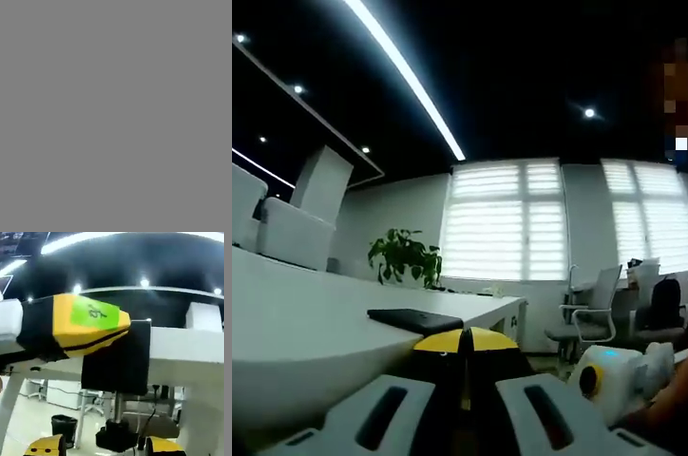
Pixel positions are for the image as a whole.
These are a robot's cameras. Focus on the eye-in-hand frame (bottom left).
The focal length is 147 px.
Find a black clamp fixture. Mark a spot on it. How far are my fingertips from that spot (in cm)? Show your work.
Where the fingertips would meet: at (119, 426), depth ≈ 12.8 cm
Black clamp fixture: at (116, 366), depth ≈ 10.0 cm
Ahead = object depth - fingertip depth = 10.0 - 12.8 = -2.8 cm
Right of the fingertips ≈ -0.5 cm
Down from the fingertips ≈ -5.5 cm
Distance = sqrt(ahead^2 + right^2 + down^2) = sqrt((-2.8)^2 + (-0.5)^2 + (-5.5)^2) = 6.2 cm
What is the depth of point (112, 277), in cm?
275.4
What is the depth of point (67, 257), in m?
2.204
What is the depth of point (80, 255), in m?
2.165
